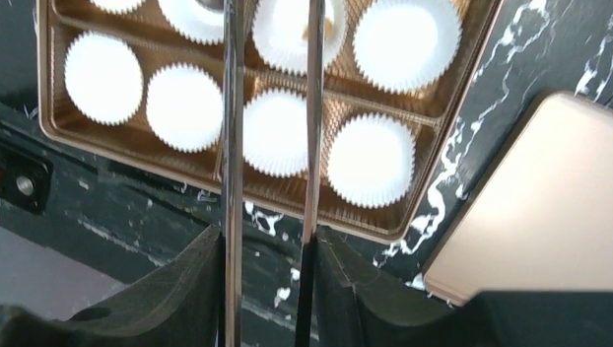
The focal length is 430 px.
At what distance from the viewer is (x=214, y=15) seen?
0.328m

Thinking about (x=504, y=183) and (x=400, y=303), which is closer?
(x=400, y=303)

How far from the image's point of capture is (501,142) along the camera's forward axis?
357mm

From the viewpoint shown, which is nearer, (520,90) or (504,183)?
(520,90)

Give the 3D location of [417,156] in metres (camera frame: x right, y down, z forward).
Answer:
(0.084, -0.013, 0.336)

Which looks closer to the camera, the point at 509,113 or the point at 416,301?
the point at 416,301

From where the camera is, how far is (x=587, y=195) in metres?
0.359

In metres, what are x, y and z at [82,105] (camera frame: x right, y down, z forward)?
(-0.198, -0.059, 0.361)

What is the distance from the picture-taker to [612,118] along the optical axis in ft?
1.094

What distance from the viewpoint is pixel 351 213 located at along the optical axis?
0.357 m

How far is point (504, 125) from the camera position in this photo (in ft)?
1.152

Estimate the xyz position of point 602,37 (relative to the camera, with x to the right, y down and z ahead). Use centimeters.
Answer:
(21.0, -9.6, 31.9)

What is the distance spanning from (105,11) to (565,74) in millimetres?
358

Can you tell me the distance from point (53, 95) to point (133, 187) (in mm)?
122

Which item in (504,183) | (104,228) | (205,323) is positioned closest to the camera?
(205,323)

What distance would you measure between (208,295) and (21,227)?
477 mm

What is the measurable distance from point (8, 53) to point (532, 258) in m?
0.523

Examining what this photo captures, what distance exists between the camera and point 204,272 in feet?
0.344

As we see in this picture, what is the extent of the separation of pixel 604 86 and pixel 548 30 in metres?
0.060

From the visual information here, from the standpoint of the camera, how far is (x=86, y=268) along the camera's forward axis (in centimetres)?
47.9

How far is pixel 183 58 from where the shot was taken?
0.339 m

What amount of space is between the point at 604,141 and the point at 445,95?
13.5 cm

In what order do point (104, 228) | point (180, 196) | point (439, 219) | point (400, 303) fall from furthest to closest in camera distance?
point (104, 228)
point (180, 196)
point (439, 219)
point (400, 303)
